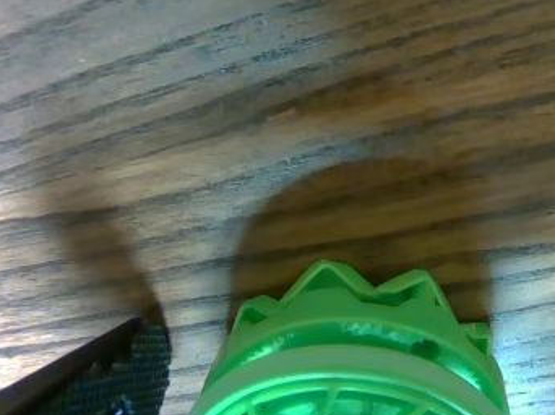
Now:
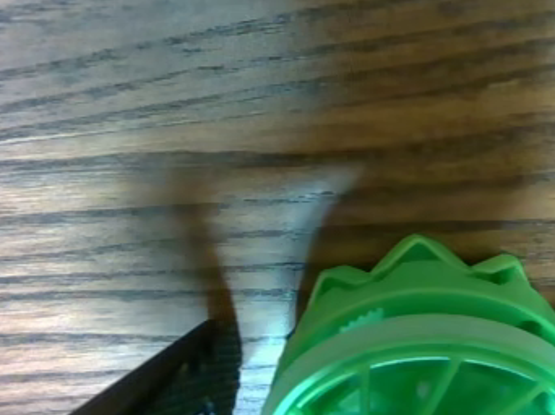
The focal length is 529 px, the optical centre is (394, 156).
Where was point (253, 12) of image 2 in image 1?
[28, 85]
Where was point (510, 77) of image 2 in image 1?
[285, 107]
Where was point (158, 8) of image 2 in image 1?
out of view
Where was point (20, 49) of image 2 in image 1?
out of view
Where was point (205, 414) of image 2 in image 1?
on the gripper
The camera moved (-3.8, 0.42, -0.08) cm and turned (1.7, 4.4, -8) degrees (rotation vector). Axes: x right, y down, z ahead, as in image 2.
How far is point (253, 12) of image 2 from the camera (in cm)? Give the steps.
Same point in image 1: (28, 85)
Lens distortion: small
Without the rotation = (28, 85) rotated by (-1.7, -4.4, 8) degrees = (-20, 41)
Parallax in x = -20 - 253 = -273 px
Pixels from centre = -20 - 394 = -414 px
Depth = (focal length * move right - pixels from centre * move ahead) / parallax = (529 * (-3.8) - (-414) * (-0.08)) / (-273) = (-2010.2 - 33.12) / (-273) = -2043.32 / (-273) = 7.5 cm
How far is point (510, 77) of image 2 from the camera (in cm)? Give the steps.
Same point in image 1: (285, 107)
Lens distortion: small
Without the rotation = (285, 107) rotated by (-1.7, -4.4, 8) degrees = (249, 104)
Parallax in x = 249 - 510 = -261 px
Pixels from centre = 249 - 394 = -145 px
Depth = (focal length * move right - pixels from centre * move ahead) / parallax = (529 * (-3.8) - (-145) * (-0.08)) / (-261) = (-2010.2 - 11.6) / (-261) = -2021.8 / (-261) = 7.7 cm
